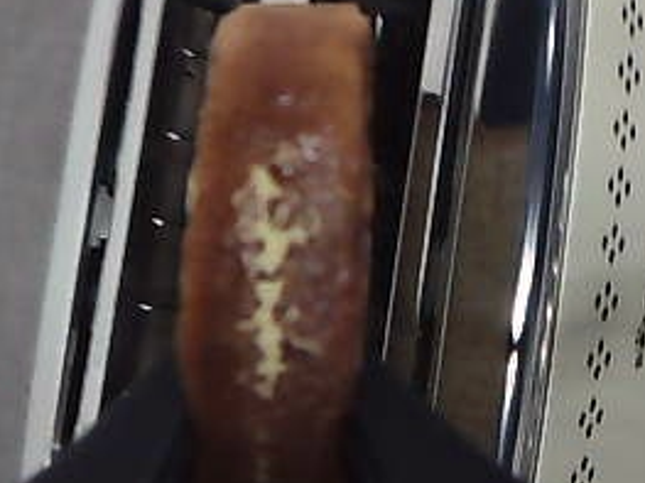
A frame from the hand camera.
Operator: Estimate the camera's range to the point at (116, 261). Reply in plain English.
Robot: The estimated depth of the point at (116, 261) from the camera is 12.7 inches.
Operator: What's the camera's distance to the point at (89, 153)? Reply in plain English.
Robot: The image puts the point at (89, 153) at a depth of 13.0 inches.
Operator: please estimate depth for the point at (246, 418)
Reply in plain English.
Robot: The range from the camera to the point at (246, 418) is 3.9 inches.
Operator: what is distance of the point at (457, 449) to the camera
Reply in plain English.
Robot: The range from the camera to the point at (457, 449) is 3.9 inches.
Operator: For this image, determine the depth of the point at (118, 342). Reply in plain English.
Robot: By my estimate, the point at (118, 342) is 12.8 inches from the camera.
